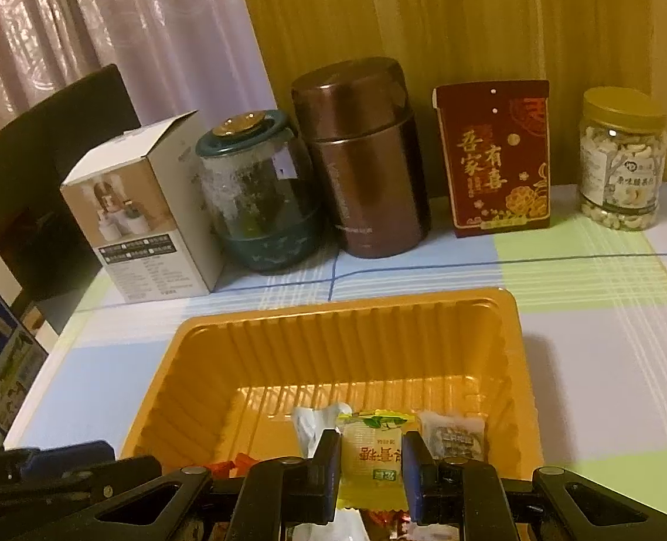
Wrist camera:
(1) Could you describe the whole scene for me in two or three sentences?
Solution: A black gripper holds a small yellow packet over an orange-yellow plastic tray containing a few other wrapped items. The tray sits on a table with a pastel checked cloth. Behind it stand a white box with a picture on it, a teal-and-clear container, a brown metallic canister, a red package with gold Chinese writing and a jar of nuts with a yellow lid.
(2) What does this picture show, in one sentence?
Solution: It shows a gripper holding a small yellow packet above a plastic tray of wrapped items on a table, with several containers and packages lined up behind.
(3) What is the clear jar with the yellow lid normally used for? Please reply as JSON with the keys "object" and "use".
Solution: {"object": "clear jar with a yellow lid", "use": "storing food such as nuts and keeping it fresh"}
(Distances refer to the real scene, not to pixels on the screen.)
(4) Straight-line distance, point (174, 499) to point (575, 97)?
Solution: 52.6 centimeters.
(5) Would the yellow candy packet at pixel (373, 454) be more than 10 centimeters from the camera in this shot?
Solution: Yep.
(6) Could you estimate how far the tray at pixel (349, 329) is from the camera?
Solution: 32.3 centimeters.
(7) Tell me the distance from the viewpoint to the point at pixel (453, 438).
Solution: 25.0 centimeters.
